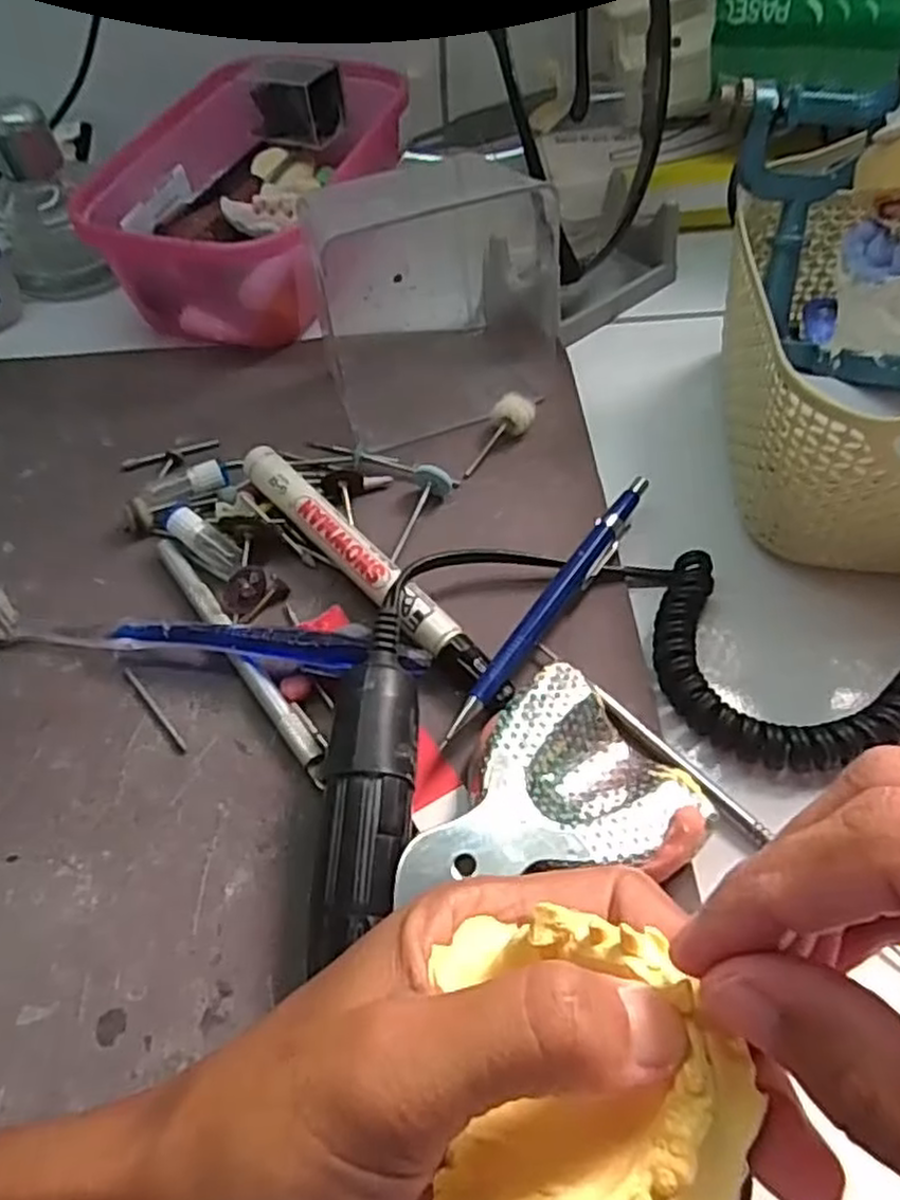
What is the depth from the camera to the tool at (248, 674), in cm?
28.0
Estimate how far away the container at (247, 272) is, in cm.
41.0
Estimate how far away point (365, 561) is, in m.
0.280
